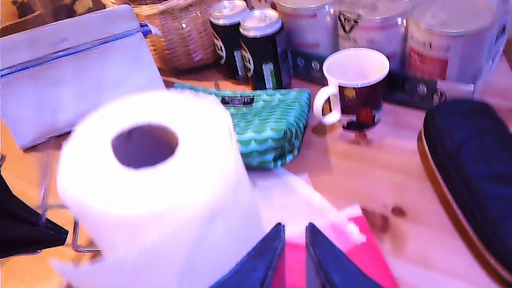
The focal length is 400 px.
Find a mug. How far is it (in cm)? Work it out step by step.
Pixel: (356, 72)
Edges: (346, 114), (359, 47)
Apparent span = sqrt((359 - 346)^2 + (114 - 47)^2) = 68 px
Physical span ≈ 9.2 cm
Distance = focal length * physical span / apparent span = 400 * 9.2 / 68 = 54.1 cm
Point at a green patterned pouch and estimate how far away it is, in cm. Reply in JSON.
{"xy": [270, 118], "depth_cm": 49.2}
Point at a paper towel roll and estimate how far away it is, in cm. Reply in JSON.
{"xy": [154, 180], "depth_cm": 20.3}
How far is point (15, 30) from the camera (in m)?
0.870
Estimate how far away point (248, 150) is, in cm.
46.9
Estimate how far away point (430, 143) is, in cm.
45.5
